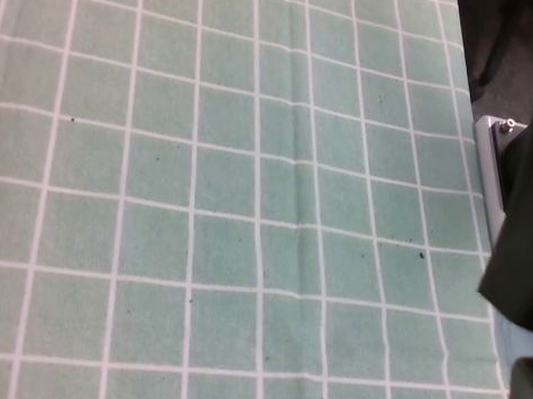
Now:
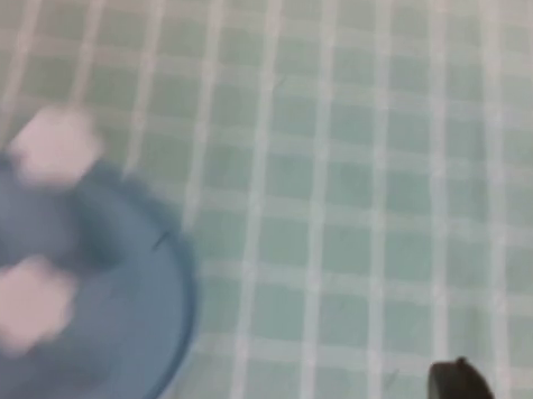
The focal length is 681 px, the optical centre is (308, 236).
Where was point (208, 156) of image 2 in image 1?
out of view
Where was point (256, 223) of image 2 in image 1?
[34, 288]
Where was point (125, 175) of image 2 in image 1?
out of view
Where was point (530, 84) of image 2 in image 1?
[351, 141]
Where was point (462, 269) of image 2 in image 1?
[289, 338]
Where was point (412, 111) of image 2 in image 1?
[229, 161]
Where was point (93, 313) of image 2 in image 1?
out of view
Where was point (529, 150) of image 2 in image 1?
[353, 208]
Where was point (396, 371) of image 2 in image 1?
out of view
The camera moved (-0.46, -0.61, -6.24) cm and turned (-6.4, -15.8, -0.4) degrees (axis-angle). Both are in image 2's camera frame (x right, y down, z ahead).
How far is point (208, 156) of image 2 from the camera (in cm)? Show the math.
Same point in image 1: out of view, so can't triangulate
Depth by eye ≈ 43.1 cm
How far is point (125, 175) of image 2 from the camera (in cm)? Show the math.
Same point in image 1: out of view, so can't triangulate
Depth by eye ≈ 41.7 cm
